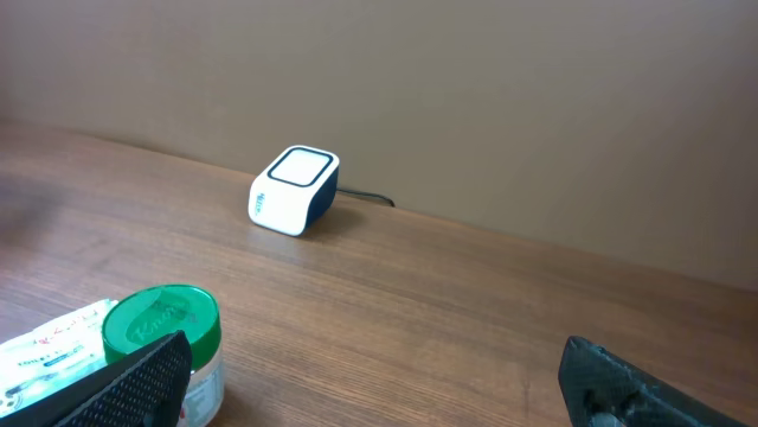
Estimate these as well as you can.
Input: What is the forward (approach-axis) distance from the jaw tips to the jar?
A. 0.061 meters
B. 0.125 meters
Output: B
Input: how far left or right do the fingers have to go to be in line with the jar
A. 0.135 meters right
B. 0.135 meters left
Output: B
